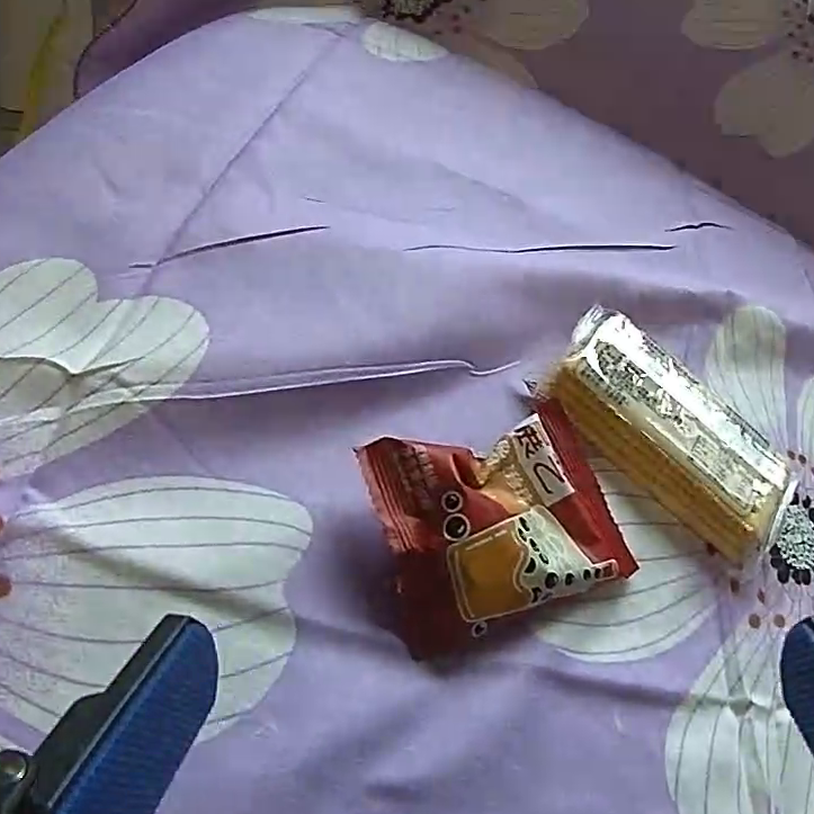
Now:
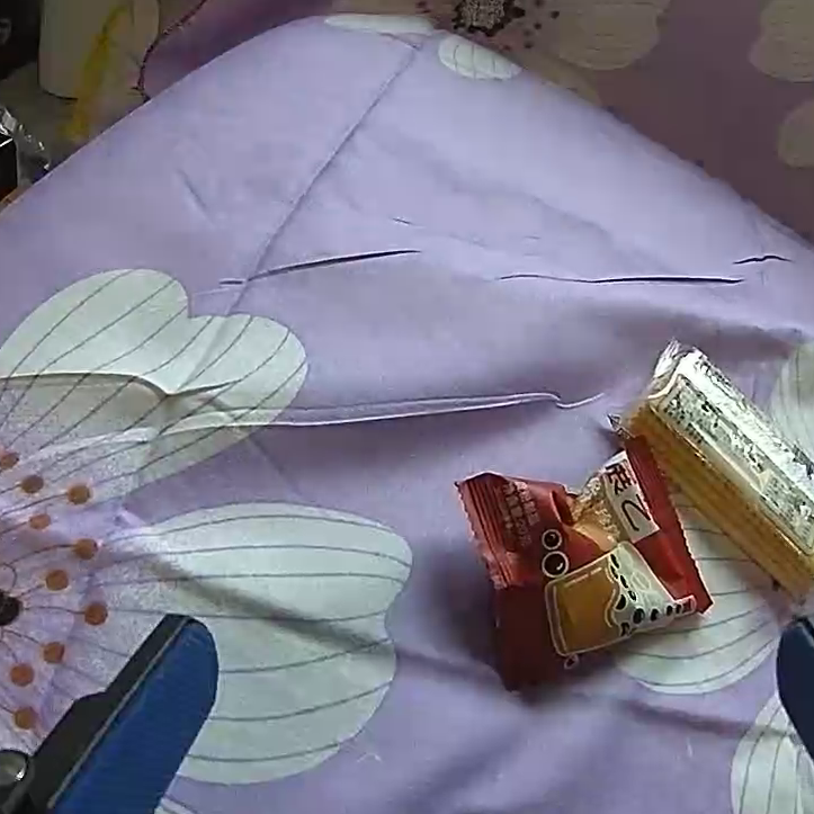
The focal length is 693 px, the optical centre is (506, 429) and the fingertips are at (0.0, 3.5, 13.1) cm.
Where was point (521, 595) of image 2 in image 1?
[422, 559]
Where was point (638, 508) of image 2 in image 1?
[552, 470]
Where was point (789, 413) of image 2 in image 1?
[725, 376]
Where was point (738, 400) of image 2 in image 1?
[664, 362]
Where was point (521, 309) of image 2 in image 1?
[433, 279]
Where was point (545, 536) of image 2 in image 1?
[445, 498]
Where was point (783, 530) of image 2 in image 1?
[714, 492]
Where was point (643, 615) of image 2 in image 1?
[556, 579]
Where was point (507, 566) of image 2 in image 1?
[406, 531]
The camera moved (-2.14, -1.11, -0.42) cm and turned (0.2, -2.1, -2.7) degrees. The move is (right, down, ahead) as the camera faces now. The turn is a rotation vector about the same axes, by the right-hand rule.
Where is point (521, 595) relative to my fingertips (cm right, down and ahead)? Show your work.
Match in image 1: (422, 559)
Lens distortion: small
Without the rotation = (422, 559) rotated by (-0.2, 2.1, 2.7) degrees = (442, 557)
Shift in x = 442 - 521 = -79 px
Pixels from centre = 442 - 506 = -64 px
Depth = (focal length * move right - pixels from centre * move ahead) / shift = (693 * (-2.14) - (-64) * (-0.42)) / (-79) = (-1483.02 - 26.88) / (-79) = -1509.9 / (-79) = 19.1 cm
Right of the camera = (x - centre x) * depth / focal length = (521 - 506) * 19.1 / 693 = 0.4 cm
Down from the camera = (y - centre y) * depth / focal length = (595 - 429) * 19.1 / 693 = 4.6 cm
Offset = (right, down, depth) - fingertips = (0.4, 4.6, 19.1) - (0.0, 3.5, 13.1) = (0.4, 1.1, 6.0) cm
Between the fingers? no
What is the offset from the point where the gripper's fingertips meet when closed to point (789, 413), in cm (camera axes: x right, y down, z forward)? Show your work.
Match in image 1: (725, 376)
Lens distortion: too large to triangulate
Depth ≈ 31.8 cm
Right of the camera ≈ 13.8 cm
Down from the camera ≈ -0.7 cm
Offset = (right, down, depth) - fingertips = (13.8, -0.7, 31.8) - (0.0, 3.5, 13.1) = (13.8, -4.2, 18.7) cm
Between the fingers? no
